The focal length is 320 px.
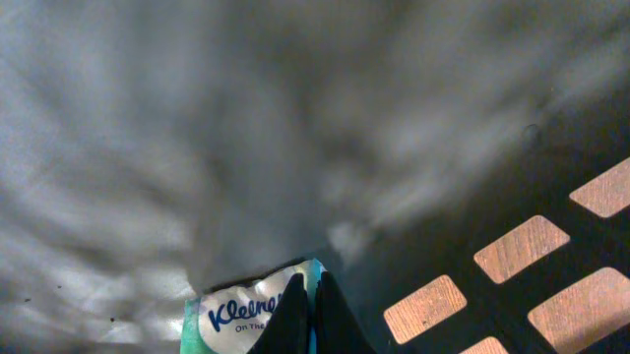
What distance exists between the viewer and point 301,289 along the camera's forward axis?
8.4cm

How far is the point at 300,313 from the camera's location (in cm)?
7.4
